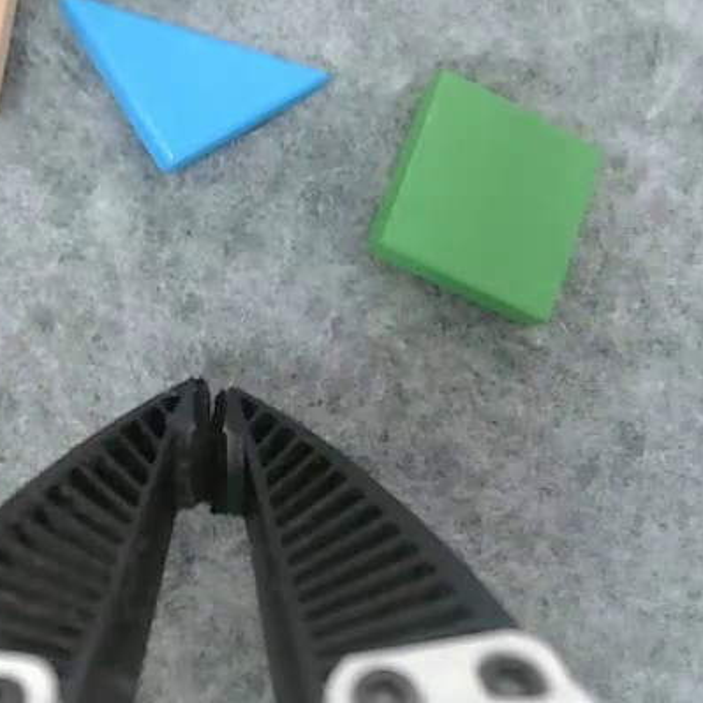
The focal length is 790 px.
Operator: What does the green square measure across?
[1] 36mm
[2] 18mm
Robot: [1] 36mm
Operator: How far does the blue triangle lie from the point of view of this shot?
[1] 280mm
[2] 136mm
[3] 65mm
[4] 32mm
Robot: [2] 136mm
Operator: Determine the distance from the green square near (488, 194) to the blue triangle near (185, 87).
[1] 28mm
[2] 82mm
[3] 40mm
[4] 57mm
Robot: [4] 57mm
